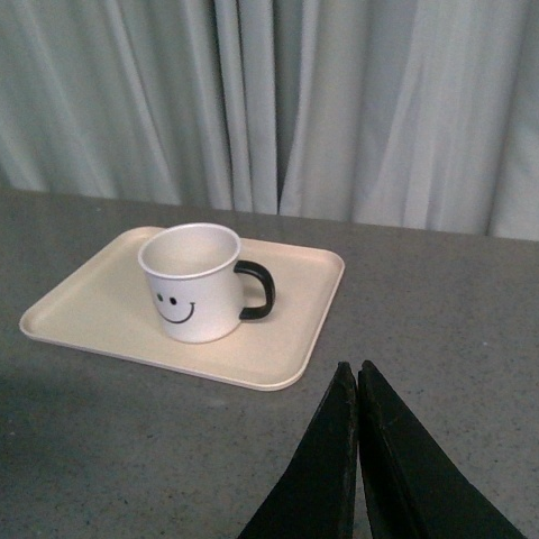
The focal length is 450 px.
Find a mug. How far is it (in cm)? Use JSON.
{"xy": [197, 281], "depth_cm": 37.8}
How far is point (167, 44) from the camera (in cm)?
56.7
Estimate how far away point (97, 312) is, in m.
0.473
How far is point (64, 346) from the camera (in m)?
0.431
